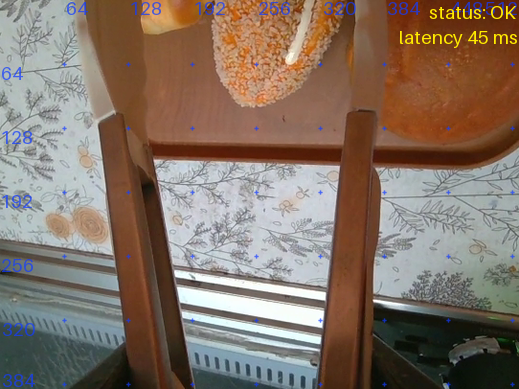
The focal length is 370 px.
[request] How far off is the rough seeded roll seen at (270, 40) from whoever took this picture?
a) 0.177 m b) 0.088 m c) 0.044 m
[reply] a
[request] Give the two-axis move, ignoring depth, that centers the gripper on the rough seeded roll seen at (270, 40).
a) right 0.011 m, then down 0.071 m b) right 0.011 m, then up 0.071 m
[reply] b
